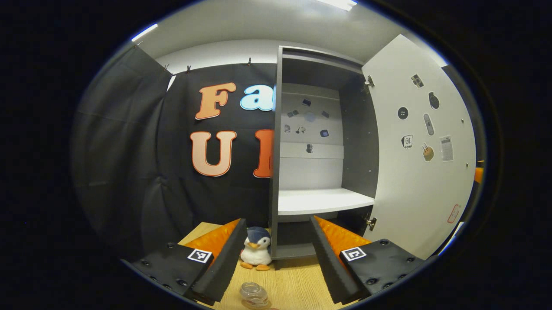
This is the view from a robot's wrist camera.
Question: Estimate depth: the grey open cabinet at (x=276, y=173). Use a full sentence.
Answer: The grey open cabinet at (x=276, y=173) appears at a camera distance of 33.5 cm.

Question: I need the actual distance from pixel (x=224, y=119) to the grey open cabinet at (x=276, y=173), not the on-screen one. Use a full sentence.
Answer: Pixel (x=224, y=119) and the grey open cabinet at (x=276, y=173) sit about 65.4 cm from each other.

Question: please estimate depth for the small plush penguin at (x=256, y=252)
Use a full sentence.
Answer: The estimated depth of the small plush penguin at (x=256, y=252) from the camera is 38.0 cm.

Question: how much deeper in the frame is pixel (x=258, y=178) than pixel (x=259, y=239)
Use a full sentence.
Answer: Relative to pixel (x=259, y=239), pixel (x=258, y=178) is further back by 41.6 cm.

